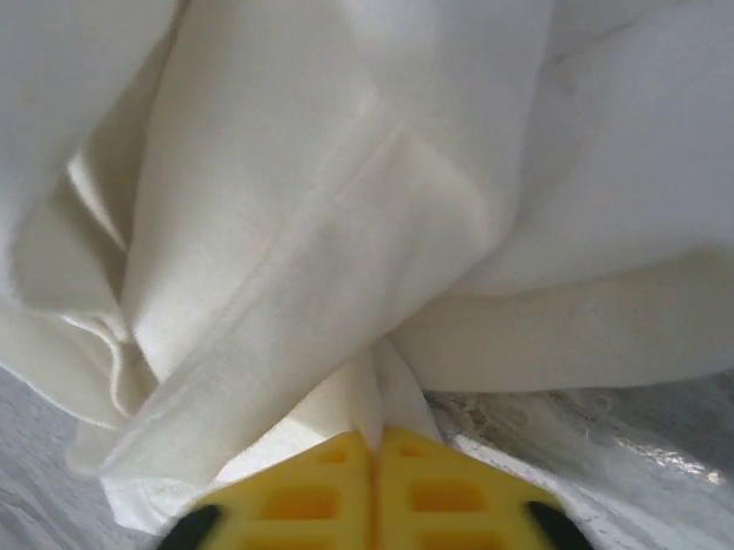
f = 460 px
Operator: i need the depth for the spot at (x=281, y=401)
Robot: 8.8 cm
Operator: How far off is the spot at (x=628, y=99) from whoever took this picture?
Robot: 7.1 cm
Operator: quick q: the spot at (x=210, y=424) under 4.9 cm from the cam? Answer yes or no.
Robot: no
Operator: I want to know how far the spot at (x=640, y=138) is from the camera.
Robot: 7.1 cm
Operator: What is the distance between the camera and the spot at (x=419, y=129)?
Robot: 7.6 cm
Operator: Find the real distance, not the image one, between the spot at (x=640, y=138) and the spot at (x=210, y=424).
Robot: 9.3 cm
Operator: Camera distance of the spot at (x=718, y=427)?
Robot: 7.8 cm
Operator: Depth reading at the spot at (x=261, y=420)?
Robot: 9.1 cm
